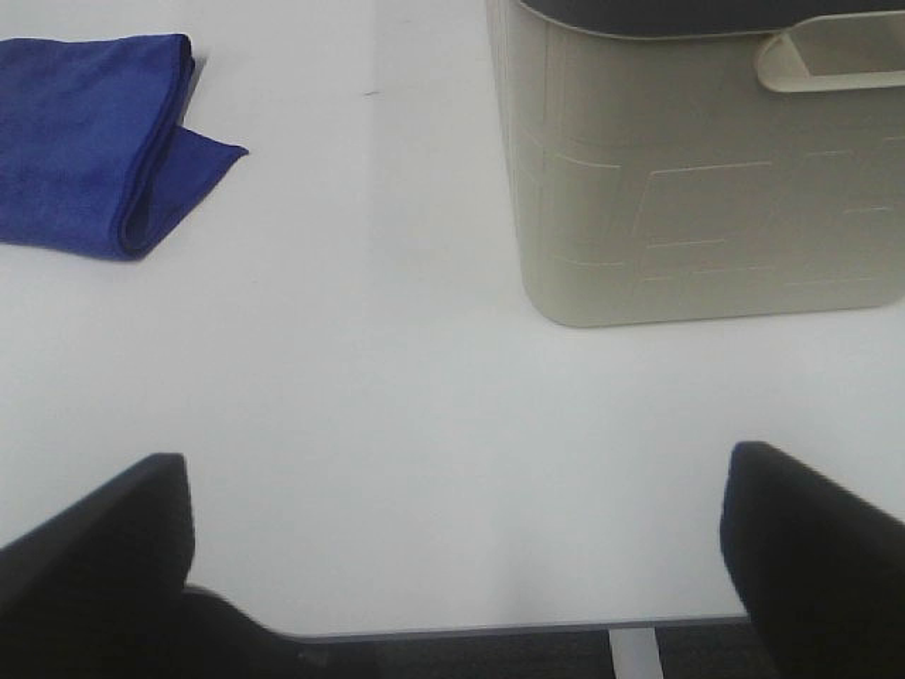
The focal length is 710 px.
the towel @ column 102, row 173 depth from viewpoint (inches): 17.3
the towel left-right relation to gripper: left
